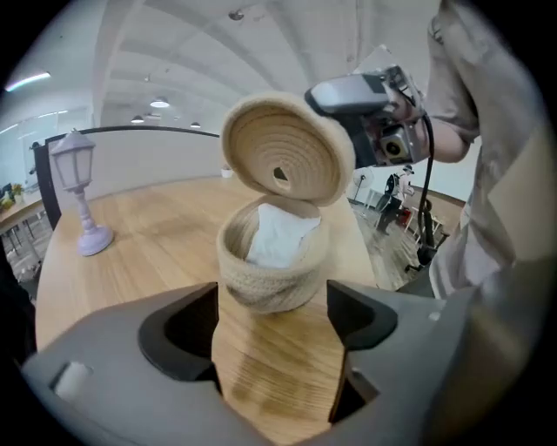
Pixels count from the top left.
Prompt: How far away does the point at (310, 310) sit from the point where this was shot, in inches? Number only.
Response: 5.5

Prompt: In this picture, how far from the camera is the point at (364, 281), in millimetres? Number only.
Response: 190

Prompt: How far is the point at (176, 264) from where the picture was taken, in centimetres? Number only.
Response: 15.6

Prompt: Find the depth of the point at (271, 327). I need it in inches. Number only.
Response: 4.6

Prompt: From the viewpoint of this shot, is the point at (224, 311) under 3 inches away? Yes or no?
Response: no

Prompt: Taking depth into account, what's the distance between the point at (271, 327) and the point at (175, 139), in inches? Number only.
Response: 30.3

